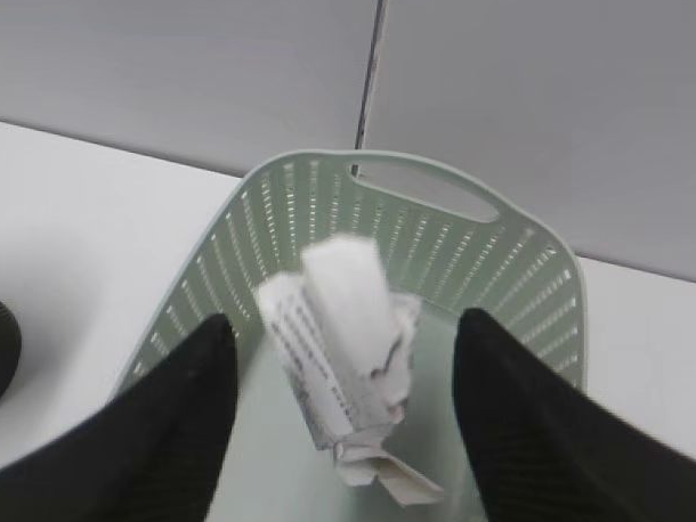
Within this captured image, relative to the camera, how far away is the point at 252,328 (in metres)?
0.27

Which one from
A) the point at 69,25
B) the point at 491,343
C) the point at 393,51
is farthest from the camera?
the point at 69,25

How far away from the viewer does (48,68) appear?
0.960 feet

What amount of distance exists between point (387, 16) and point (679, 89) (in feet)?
0.40

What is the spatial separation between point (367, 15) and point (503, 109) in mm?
76

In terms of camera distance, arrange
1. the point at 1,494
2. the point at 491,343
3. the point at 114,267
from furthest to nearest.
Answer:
1. the point at 114,267
2. the point at 491,343
3. the point at 1,494

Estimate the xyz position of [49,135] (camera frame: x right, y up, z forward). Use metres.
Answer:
(-0.171, 0.073, 0.324)

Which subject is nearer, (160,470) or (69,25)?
(160,470)

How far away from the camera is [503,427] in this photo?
94 millimetres

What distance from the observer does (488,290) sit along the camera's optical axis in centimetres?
26.5

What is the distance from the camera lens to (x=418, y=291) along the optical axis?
0.948 ft

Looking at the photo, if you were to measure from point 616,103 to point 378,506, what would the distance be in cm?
20.4

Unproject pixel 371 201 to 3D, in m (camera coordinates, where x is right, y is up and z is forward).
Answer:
(0.011, 0.028, 0.256)

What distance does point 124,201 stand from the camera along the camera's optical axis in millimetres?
310

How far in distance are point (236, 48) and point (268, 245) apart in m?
0.09

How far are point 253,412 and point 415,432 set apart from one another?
77 millimetres

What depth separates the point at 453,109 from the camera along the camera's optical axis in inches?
10.35

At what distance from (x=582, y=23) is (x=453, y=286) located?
0.13 m

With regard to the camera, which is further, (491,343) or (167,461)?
(491,343)

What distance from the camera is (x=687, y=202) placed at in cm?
28.1

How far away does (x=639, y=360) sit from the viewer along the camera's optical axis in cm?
29.2

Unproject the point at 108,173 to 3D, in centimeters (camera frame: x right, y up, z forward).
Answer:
(-13.4, 4.9, 31.6)
